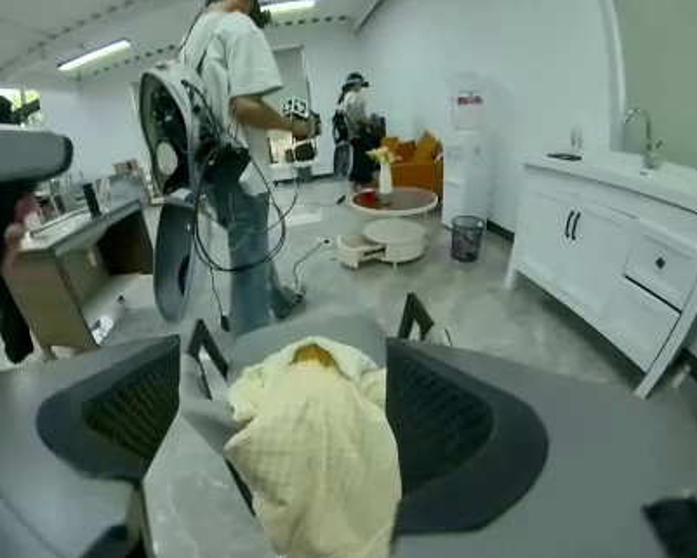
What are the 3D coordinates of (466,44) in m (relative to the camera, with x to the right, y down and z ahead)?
(1.155, -1.882, 1.694)

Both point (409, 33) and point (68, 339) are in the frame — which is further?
point (409, 33)

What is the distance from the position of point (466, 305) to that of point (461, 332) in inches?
8.89

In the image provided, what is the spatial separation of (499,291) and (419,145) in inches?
75.40

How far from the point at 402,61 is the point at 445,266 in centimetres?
269.7

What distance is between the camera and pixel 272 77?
0.582m

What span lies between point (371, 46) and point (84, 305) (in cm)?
478.0

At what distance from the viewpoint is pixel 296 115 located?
79.8 cm

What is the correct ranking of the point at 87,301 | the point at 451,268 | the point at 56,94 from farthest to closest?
the point at 56,94
the point at 451,268
the point at 87,301

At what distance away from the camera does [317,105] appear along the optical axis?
3.845m

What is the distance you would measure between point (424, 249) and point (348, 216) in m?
0.952

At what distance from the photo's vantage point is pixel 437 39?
1.967 m

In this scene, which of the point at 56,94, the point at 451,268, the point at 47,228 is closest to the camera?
the point at 47,228

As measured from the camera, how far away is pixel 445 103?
2.291 m

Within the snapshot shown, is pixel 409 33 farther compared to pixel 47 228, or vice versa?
pixel 409 33

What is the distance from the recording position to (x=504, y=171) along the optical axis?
190.7 centimetres

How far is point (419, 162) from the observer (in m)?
2.360

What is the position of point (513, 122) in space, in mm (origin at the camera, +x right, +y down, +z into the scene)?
(1282, -1050, 1653)

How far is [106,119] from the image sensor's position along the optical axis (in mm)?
2898

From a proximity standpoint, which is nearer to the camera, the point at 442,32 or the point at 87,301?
the point at 87,301

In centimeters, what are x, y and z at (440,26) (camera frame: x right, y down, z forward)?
(106.1, -229.0, 183.8)

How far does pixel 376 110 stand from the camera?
12.449 feet

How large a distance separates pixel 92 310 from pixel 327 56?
188.90 inches
